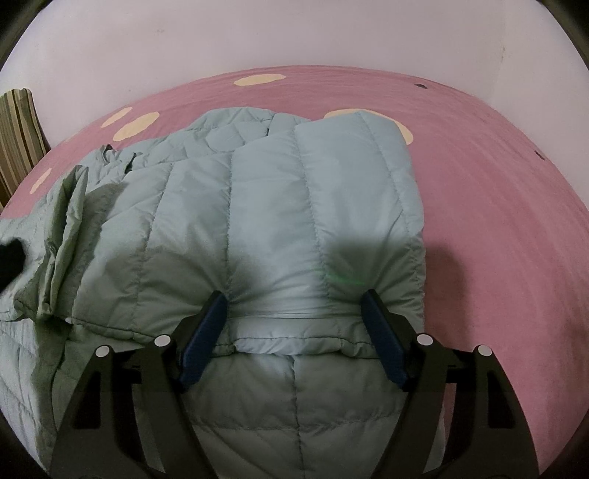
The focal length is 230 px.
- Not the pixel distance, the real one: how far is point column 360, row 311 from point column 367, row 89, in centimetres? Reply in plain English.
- A string stretched from point column 360, row 311 to point column 367, row 89 would measure 42.0 cm.
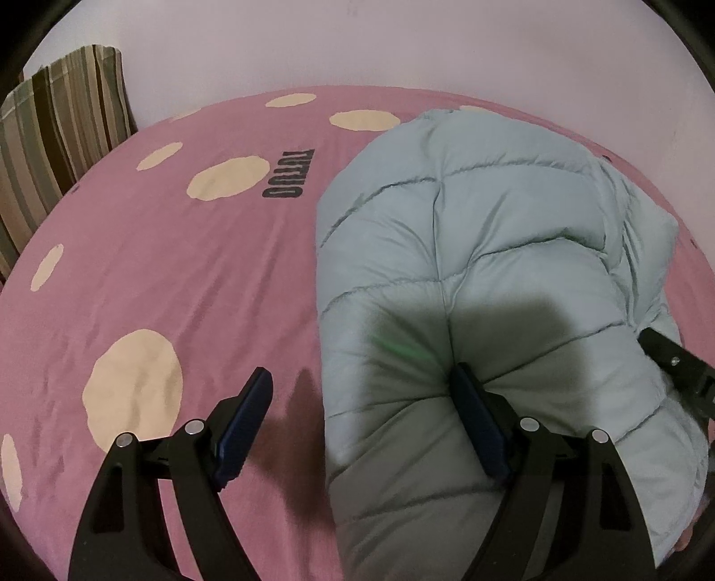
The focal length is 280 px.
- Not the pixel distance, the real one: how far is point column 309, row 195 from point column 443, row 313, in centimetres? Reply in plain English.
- A string stretched from point column 309, row 195 to point column 443, row 313 would measure 18.8 cm.
